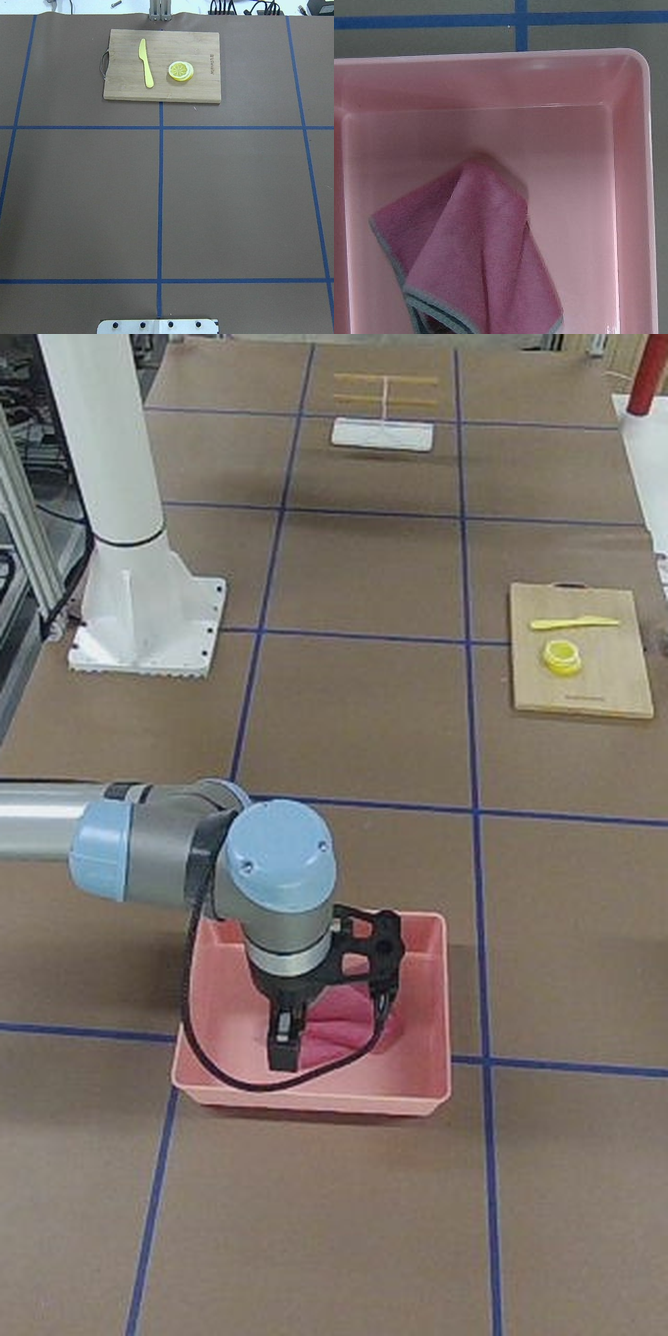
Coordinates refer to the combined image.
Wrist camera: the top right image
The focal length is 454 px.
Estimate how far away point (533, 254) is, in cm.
37.1
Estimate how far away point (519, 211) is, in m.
0.36
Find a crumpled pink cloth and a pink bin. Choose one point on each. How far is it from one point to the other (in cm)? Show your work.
Crumpled pink cloth: pixel (471, 261), depth ≈ 32.7 cm
Pink bin: pixel (644, 224), depth ≈ 28.6 cm
Offset across the image ≈ 12.1 cm
Depth offset = 32.7 − 28.6 = 4.1 cm
Total distance = √(offset across the image² + depth offset²) = √(12.1² + 4.1²) = 12.8 cm
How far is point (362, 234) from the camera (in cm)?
37.6
